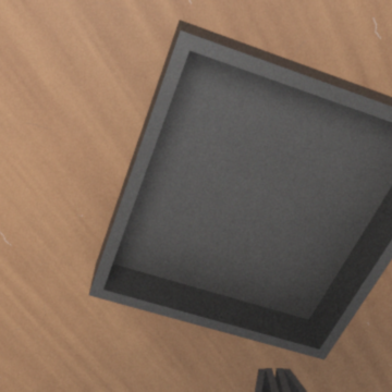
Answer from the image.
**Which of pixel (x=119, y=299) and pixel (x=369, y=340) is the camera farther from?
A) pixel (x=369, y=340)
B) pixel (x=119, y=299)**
A)

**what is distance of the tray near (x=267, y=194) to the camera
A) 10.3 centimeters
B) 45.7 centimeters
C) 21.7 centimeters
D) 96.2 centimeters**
C)

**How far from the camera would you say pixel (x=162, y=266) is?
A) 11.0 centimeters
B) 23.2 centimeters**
B)

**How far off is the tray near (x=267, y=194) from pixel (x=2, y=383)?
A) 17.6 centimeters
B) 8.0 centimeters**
A)

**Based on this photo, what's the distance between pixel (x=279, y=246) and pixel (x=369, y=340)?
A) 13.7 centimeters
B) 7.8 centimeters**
B)

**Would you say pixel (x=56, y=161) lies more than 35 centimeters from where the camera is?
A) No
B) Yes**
A)

